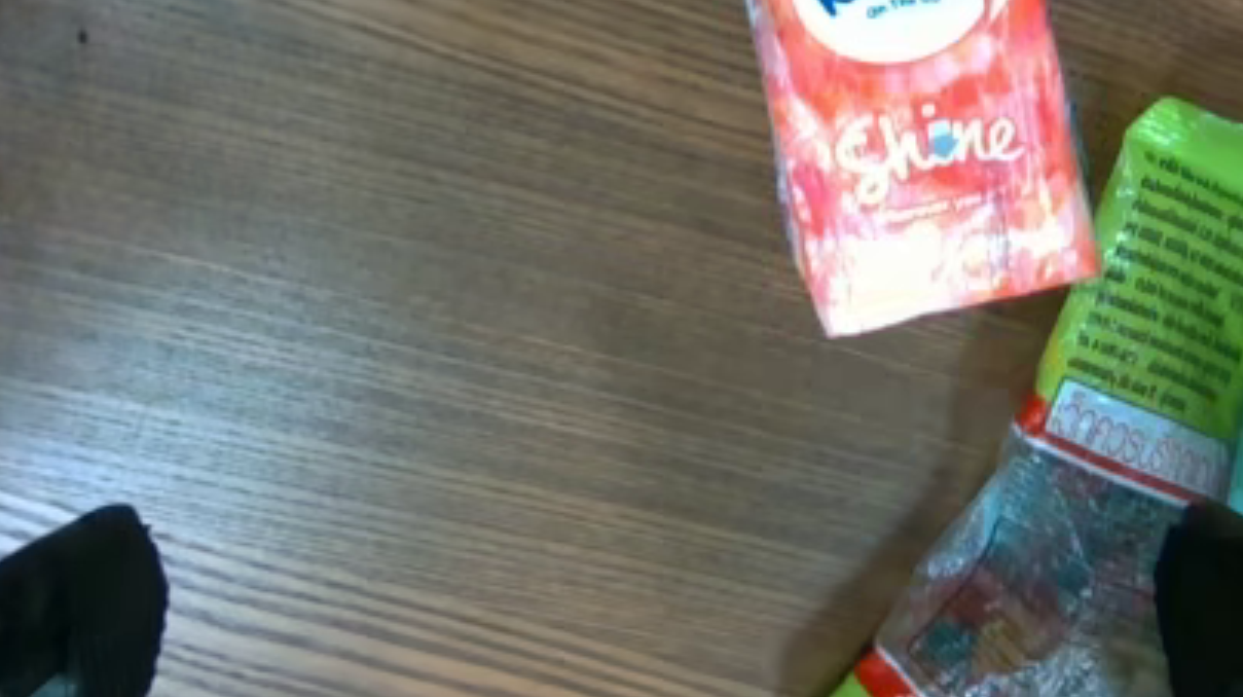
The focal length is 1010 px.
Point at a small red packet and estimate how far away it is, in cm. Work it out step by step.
Location: (933, 198)
Opposite edges: (776, 135), (1059, 70)
Apparent span = √((1059 − 776)² + (135 − 70)²) = 290 px
Real span ≈ 5.1 cm
Distance from the camera = focal length × real span ÷ apparent span = 1010 × 5.1 ÷ 290 = 17.8 cm
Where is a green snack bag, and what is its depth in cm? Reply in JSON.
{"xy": [1003, 670], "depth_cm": 21.5}
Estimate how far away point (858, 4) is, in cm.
17.3
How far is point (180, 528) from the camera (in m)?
0.228
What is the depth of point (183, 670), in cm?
23.7
